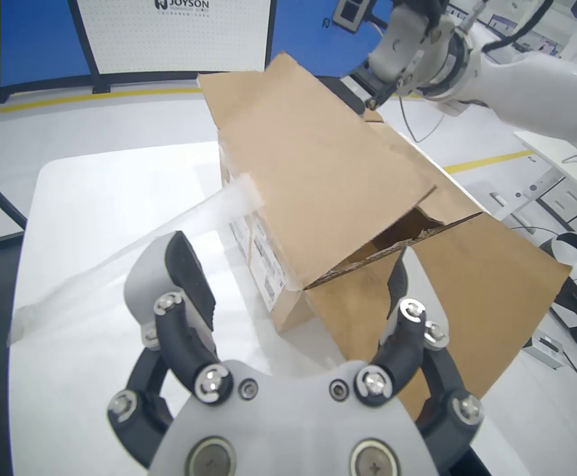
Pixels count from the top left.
1. Okay, how far behind the spot at (517, 282) does the spot at (100, 75) sit, in mm? Number only.
1386
2. need distance the spot at (390, 371) to the spot at (502, 114)
In mm, please. Number only.
337
3. Do you think the spot at (86, 212) or the spot at (476, 204) is closer to the camera?
spot at (476, 204)
4. Which of the spot at (390, 371) and the spot at (484, 162) is at the front, depth-wise?
spot at (390, 371)
5. How much distance separates the camera from the spot at (502, 114), in mm? Number only.
235
